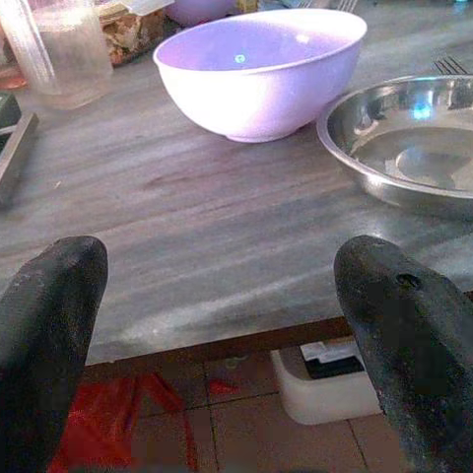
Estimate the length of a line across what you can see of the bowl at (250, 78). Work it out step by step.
Real size ≈ 11.2 cm
Opposite edges: (169, 93), (357, 60)
Size in pixels = √((357 - 169)² + (93 - 60)²) = 191 px
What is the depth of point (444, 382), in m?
0.061
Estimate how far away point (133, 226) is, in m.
0.222
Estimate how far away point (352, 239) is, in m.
0.099
